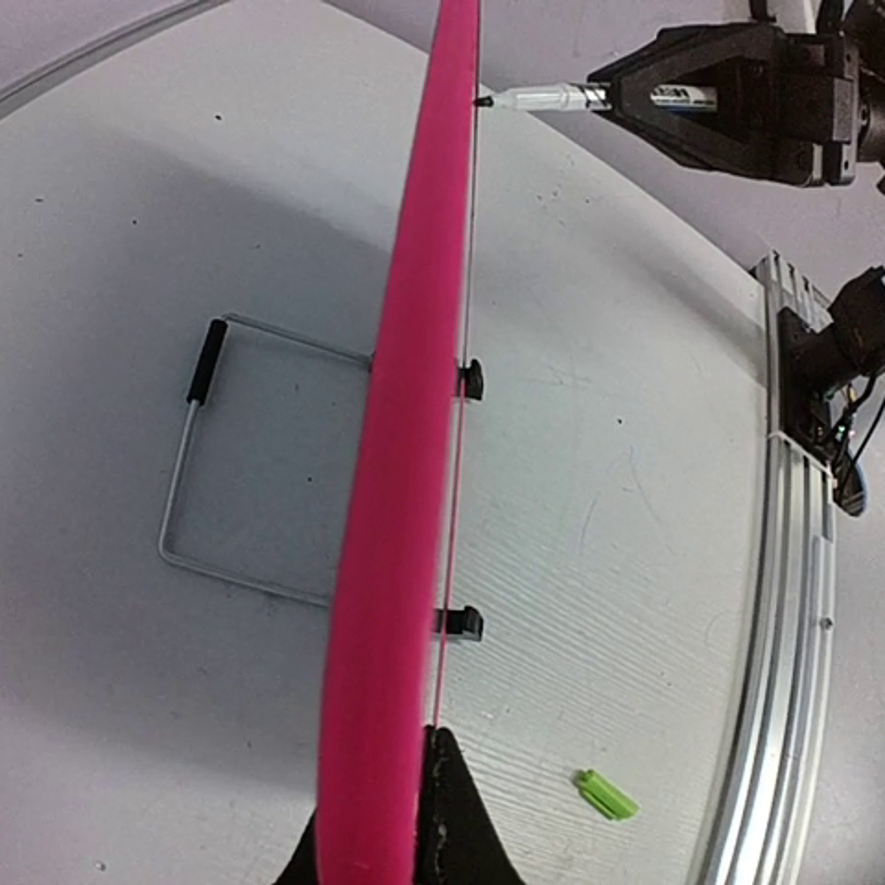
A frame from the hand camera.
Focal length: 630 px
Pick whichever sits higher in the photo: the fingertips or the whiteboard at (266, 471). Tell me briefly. In the photo, the whiteboard at (266, 471) appears higher than the fingertips.
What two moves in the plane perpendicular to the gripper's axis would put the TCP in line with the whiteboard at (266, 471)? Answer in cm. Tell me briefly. It's 7.5 cm left and 7.5 cm down.
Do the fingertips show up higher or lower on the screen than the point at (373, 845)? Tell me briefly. The fingertips are higher in the picture.
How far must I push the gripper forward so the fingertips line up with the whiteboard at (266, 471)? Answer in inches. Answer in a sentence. Measured along the approach axis, the fingertips are short of the whiteboard at (266, 471) by 9.0 in.
